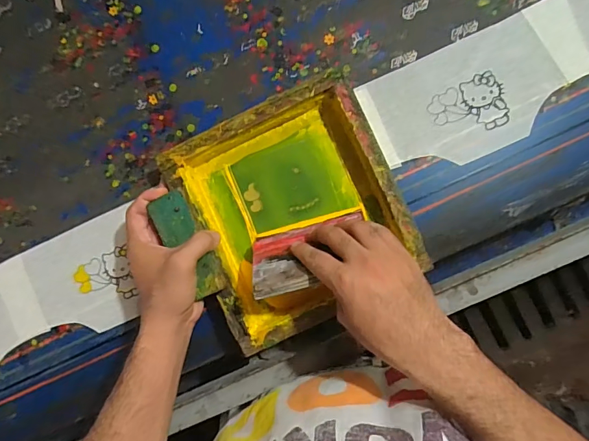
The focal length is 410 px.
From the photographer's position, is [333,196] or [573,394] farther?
[573,394]

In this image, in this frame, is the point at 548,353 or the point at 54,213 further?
the point at 548,353

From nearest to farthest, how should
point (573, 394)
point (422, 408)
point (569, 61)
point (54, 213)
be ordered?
point (422, 408) → point (569, 61) → point (54, 213) → point (573, 394)

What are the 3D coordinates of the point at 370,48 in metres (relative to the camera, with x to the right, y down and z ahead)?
(0.092, -0.209, 0.498)

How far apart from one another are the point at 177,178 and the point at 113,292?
175mm

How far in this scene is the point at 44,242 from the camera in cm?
52.3

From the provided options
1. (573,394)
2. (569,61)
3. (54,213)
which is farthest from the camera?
(573,394)

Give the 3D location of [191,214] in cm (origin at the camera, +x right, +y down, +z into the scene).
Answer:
(-11.0, -0.7, 44.1)

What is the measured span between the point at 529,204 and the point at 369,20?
0.951 feet

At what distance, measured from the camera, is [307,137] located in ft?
1.62

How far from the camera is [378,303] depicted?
13.33 inches

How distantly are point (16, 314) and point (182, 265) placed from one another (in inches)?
11.41

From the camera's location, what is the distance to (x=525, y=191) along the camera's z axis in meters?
0.48

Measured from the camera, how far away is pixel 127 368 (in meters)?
0.39

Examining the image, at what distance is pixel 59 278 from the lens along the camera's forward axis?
518 millimetres

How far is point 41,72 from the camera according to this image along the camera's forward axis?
0.53m

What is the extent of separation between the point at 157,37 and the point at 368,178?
0.32 metres

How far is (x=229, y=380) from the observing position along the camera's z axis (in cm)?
48.2

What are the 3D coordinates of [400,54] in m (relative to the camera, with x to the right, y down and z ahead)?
(0.127, -0.199, 0.493)

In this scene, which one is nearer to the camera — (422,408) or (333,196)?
(422,408)

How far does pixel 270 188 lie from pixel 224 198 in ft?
0.19

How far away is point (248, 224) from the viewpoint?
501mm

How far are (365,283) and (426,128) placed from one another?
0.23 metres
